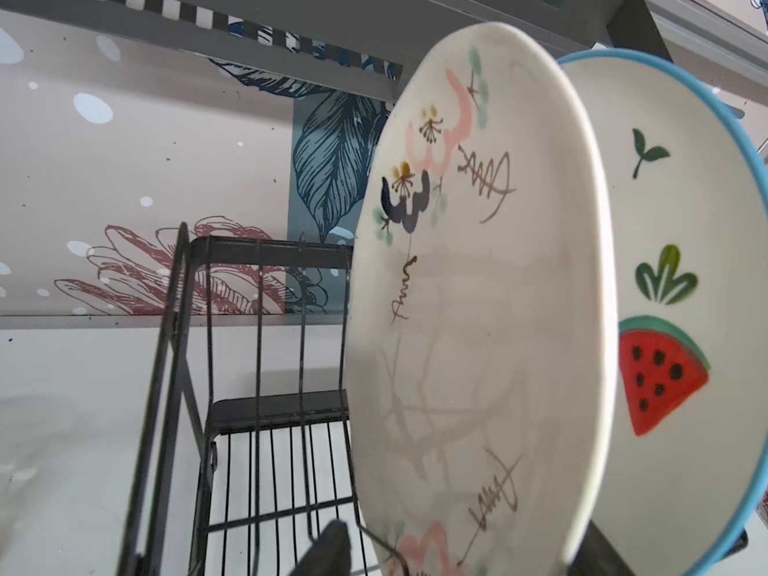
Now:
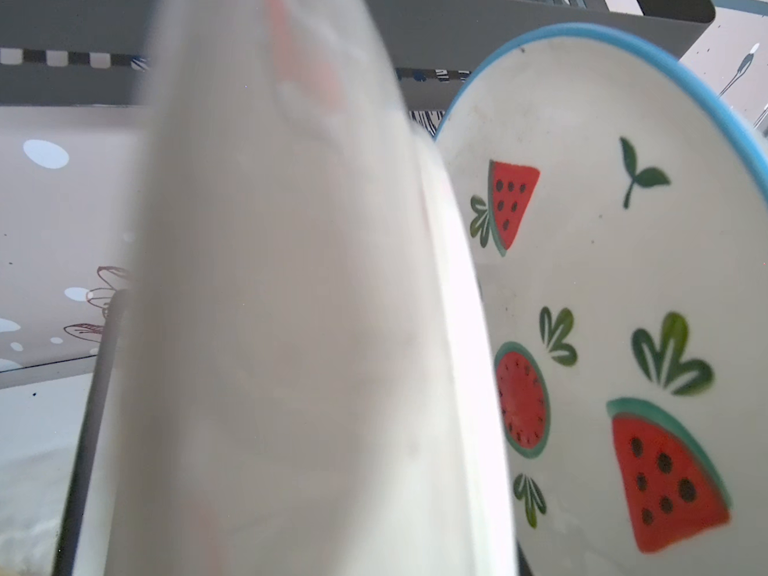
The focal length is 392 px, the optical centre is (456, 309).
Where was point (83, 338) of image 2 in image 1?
[70, 295]
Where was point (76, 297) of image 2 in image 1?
[77, 251]
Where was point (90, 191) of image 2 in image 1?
[122, 150]
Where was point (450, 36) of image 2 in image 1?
hidden
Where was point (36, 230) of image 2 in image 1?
[59, 178]
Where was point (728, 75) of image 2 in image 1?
hidden
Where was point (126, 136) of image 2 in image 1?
[170, 107]
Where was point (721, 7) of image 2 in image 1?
hidden
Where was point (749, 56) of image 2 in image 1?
hidden
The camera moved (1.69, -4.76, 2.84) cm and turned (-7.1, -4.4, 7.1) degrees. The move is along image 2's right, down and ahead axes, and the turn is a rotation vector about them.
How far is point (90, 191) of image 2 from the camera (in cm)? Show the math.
In image 1: (122, 150)
Lens distortion: small, but non-square pixels can throw off triangulation
Depth by eye: about 32.6 cm
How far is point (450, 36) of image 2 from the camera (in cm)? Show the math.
In image 1: hidden, so can't triangulate
Depth by eye: about 17.4 cm
